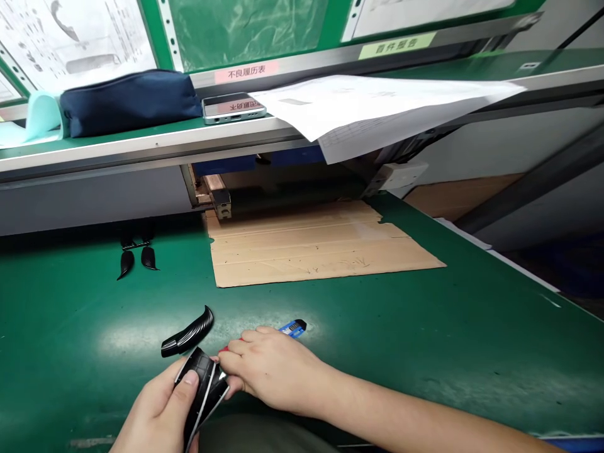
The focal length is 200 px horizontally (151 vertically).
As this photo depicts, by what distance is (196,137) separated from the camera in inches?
8.73

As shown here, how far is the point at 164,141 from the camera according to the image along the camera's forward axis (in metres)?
0.205

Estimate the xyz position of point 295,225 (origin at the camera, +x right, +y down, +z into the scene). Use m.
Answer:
(-0.019, -0.005, 0.640)

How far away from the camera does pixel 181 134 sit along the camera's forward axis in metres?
0.211

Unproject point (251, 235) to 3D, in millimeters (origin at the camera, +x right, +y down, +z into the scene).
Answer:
(-133, 36, 575)

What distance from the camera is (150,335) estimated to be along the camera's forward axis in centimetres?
31.9

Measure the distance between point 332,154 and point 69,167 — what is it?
1.190 ft

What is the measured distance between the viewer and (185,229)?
0.549m

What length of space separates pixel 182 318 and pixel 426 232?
66.9 centimetres

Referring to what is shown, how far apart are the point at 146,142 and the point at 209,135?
82 millimetres

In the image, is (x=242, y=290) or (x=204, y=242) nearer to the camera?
(x=242, y=290)

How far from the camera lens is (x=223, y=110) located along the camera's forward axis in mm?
357

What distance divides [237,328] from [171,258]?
0.270m

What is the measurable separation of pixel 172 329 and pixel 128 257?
28.0 cm

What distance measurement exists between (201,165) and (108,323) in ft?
1.914

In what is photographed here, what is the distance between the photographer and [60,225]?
424 millimetres

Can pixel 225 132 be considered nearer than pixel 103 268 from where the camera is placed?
Yes

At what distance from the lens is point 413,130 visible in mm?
307

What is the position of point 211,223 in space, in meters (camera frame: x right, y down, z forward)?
(-0.265, -0.012, 0.589)

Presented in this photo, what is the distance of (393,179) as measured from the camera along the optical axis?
717mm
